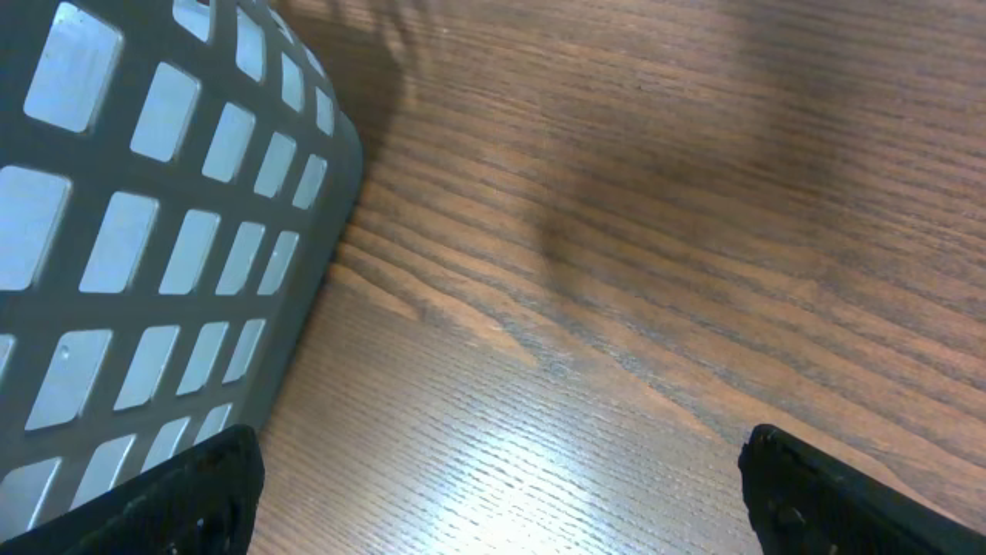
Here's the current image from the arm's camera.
Input: to get to the grey basket @ (182,156), which way does the gripper go and how far on each axis
Measure in m.
Output: left: 0.077; up: 0.045; forward: 0.053
